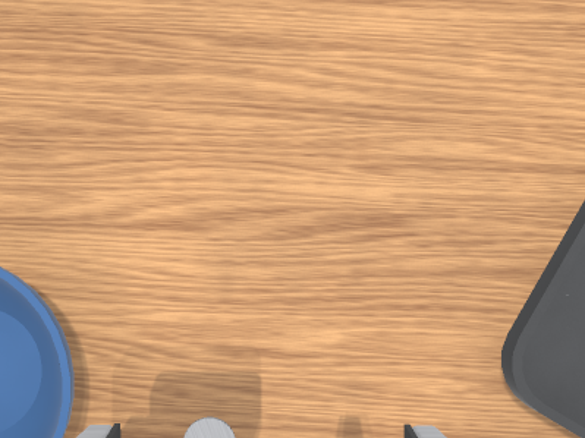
[request] Give the depth of the spot at pixel [541, 126] relative to the camera.
[reply] I'd say 25.0 centimetres.
[request] The spot at pixel [104, 331] — depth?
[reply] The spot at pixel [104, 331] sits about 23.5 centimetres away.
[request] Quick check: how far is the spot at pixel [361, 145] from the spot at pixel [104, 331]?
[reply] 14.3 centimetres or so.
[request] Distance of the spot at pixel [398, 125] from the lens?
[reply] Its depth is about 24.7 centimetres.
[request] Need depth of the spot at pixel [371, 428] from the camera.
[reply] Somewhere near 23.8 centimetres.
